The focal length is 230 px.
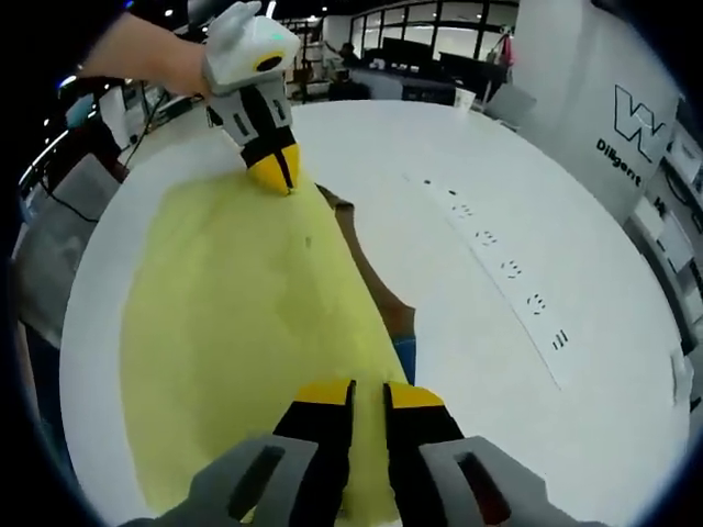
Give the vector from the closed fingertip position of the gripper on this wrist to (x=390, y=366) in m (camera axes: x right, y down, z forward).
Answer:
(0.004, -0.002, 0.001)

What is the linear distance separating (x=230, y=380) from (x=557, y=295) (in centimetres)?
29.0

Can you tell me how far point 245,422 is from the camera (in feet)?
0.331

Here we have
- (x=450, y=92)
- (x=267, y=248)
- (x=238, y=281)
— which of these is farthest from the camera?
(x=450, y=92)

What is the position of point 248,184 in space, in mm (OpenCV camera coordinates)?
(-137, -106, 235)

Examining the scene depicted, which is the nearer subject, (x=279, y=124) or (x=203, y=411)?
(x=203, y=411)

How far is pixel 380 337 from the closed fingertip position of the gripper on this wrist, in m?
0.021

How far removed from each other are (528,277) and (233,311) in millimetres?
258

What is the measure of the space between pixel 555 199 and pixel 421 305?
1.233 ft

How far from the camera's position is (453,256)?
19.4 cm

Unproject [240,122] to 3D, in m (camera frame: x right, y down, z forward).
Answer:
(-0.115, -0.140, 0.156)

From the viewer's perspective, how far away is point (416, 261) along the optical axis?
0.188 metres

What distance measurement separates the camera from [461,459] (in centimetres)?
4.6

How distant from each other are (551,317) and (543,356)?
0.145 feet

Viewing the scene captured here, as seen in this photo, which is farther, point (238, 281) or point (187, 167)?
point (187, 167)

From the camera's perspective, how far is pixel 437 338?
150mm

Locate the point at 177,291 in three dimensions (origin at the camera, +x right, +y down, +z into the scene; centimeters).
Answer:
(-15.5, 1.4, 14.6)

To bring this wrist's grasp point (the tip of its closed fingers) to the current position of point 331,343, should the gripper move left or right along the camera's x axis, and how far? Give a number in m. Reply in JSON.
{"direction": "left", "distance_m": 0.031}

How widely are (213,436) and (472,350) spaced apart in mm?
180

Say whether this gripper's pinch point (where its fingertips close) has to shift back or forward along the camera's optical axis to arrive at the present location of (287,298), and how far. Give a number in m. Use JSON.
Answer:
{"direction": "forward", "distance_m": 0.023}

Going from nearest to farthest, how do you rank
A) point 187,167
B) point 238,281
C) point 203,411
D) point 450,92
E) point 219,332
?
point 203,411, point 219,332, point 238,281, point 187,167, point 450,92

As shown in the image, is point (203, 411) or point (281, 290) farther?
point (281, 290)

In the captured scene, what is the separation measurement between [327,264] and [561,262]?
0.878 feet

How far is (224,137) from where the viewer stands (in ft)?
1.170

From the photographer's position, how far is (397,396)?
8.9 cm

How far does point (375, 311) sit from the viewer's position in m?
0.153

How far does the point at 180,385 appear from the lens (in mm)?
105
